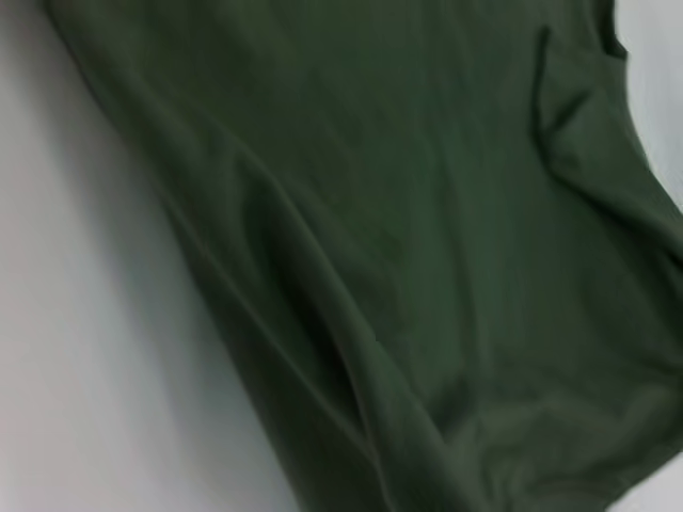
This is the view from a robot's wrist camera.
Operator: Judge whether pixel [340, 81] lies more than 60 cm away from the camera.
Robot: no
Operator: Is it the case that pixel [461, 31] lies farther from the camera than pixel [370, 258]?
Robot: yes
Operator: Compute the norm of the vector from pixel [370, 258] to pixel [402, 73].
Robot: 10.8 cm
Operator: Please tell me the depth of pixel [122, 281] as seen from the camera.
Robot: 22.1 cm
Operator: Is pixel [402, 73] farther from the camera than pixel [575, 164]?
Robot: no
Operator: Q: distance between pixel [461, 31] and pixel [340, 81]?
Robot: 11.7 cm
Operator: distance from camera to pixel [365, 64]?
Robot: 32.9 cm
